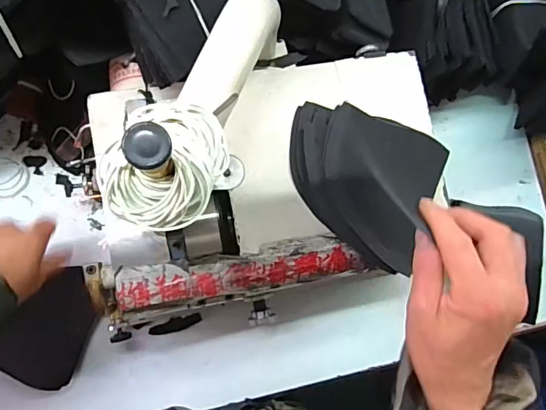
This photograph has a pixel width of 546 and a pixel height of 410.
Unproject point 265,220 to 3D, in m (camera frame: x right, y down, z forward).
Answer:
(-0.008, 0.015, 0.441)

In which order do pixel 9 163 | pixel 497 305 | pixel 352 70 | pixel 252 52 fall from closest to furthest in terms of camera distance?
pixel 497 305 → pixel 252 52 → pixel 352 70 → pixel 9 163

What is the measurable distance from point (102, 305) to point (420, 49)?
440 mm

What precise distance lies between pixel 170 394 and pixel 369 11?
493 mm

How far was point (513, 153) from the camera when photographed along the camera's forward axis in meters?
0.637

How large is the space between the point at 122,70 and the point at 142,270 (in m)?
0.196

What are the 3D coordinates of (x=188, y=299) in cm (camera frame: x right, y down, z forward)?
(-8.0, 8.9, 42.7)

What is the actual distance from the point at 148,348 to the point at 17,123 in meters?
0.317

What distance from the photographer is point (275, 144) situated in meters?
0.451

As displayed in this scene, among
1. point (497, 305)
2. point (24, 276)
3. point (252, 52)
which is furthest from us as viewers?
point (24, 276)

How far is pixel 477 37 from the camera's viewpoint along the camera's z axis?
1.701 feet

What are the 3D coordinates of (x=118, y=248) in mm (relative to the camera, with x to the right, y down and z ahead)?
(-143, 41, 416)

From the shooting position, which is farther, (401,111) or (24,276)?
(401,111)

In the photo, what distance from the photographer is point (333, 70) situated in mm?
470

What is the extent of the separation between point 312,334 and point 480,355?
11.73 inches

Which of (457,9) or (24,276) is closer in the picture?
(24,276)

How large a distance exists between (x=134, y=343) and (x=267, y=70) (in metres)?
0.350

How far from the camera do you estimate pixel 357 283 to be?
0.565 m

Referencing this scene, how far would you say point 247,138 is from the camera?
446mm

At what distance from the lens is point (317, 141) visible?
44.1cm

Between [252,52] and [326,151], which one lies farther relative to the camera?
[326,151]

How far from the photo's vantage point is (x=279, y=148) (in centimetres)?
45.2

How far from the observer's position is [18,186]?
54.6 cm
